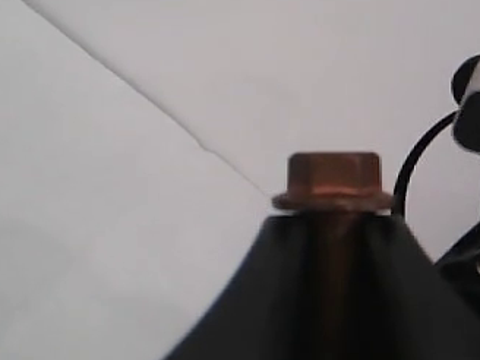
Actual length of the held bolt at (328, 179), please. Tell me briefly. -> Roughly 1.5 centimetres.
